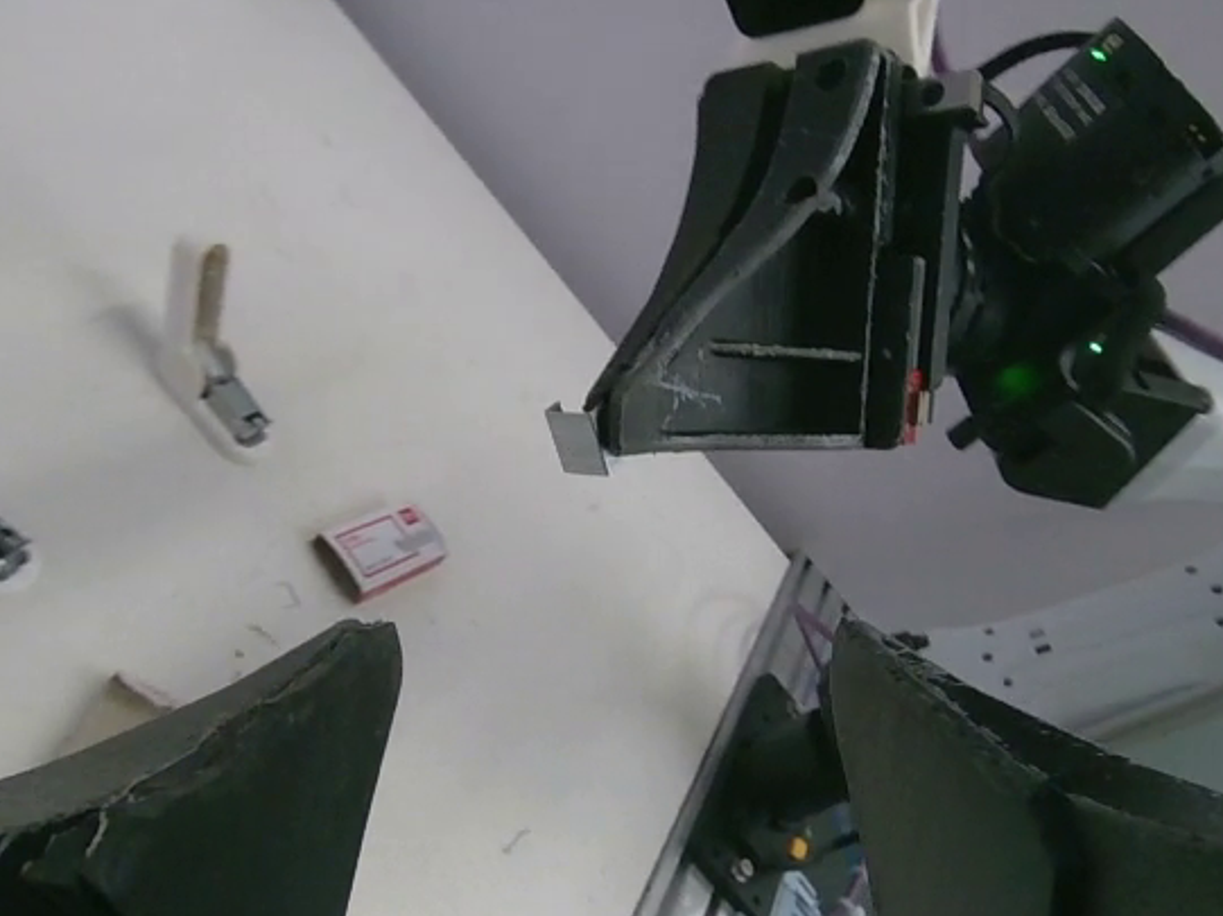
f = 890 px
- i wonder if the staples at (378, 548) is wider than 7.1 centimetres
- no
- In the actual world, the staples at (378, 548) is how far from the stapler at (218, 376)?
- Around 11.4 centimetres.
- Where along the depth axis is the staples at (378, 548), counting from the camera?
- Looks like 45.4 centimetres.
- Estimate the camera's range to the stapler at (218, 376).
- Its depth is about 43.0 centimetres.
